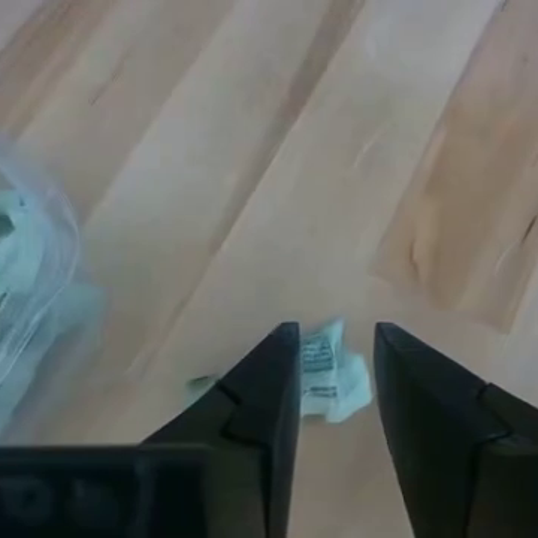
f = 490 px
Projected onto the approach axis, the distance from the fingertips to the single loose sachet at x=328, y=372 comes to 0.4 inches.
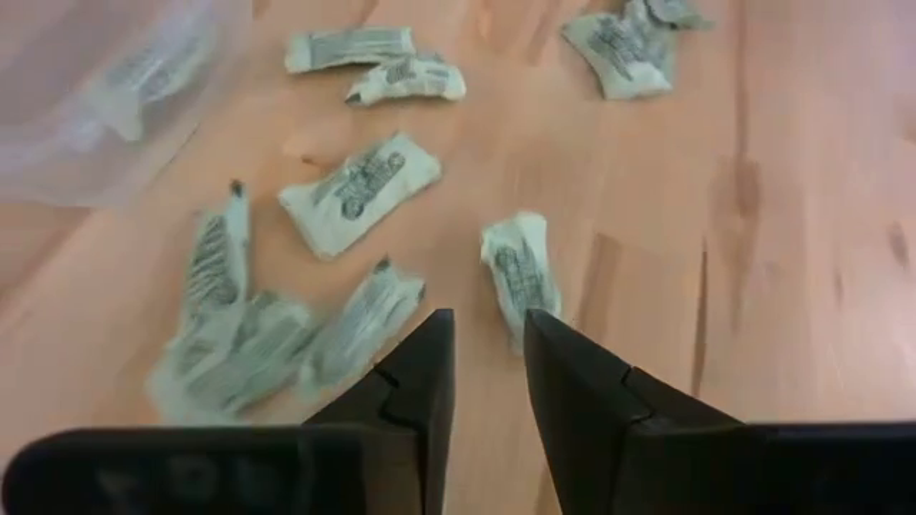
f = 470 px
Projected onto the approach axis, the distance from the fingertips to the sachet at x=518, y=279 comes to 2.1 inches.
